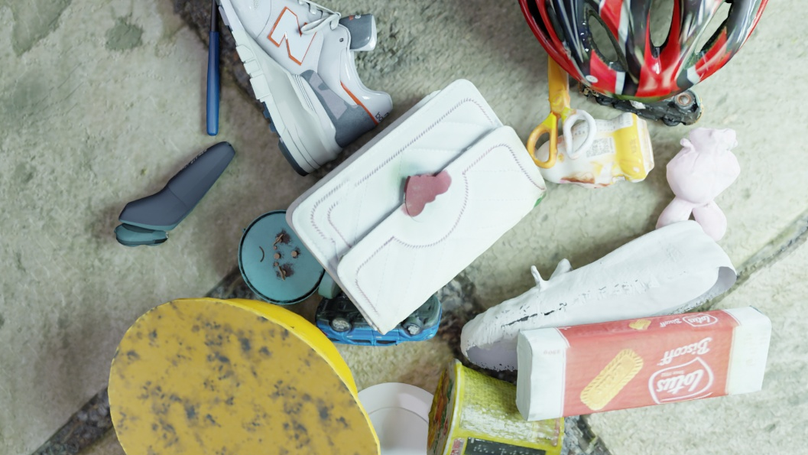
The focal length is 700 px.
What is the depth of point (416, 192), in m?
0.56
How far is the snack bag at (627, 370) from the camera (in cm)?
60.8
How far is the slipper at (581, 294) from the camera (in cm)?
63.1
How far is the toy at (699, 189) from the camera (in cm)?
63.2
